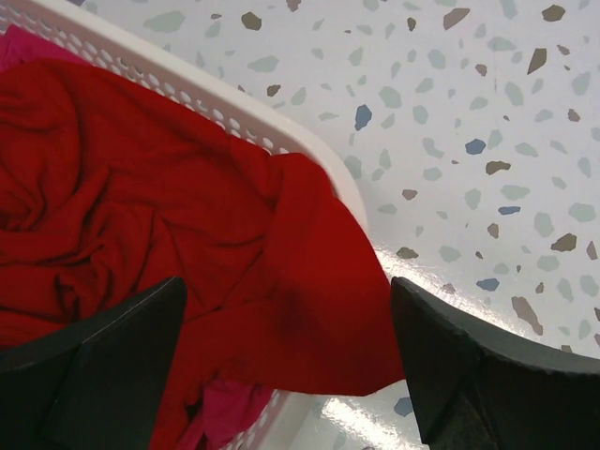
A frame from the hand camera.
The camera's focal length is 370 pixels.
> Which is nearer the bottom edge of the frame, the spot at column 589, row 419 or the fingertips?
The spot at column 589, row 419 is nearer the bottom of the frame than the fingertips.
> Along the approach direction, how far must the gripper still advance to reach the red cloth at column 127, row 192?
About 9.7 centimetres, forward only.
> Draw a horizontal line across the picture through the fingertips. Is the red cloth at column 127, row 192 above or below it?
In the picture, the red cloth at column 127, row 192 is above the fingertips.
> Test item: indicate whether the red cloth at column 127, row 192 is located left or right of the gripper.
Hmm, left.
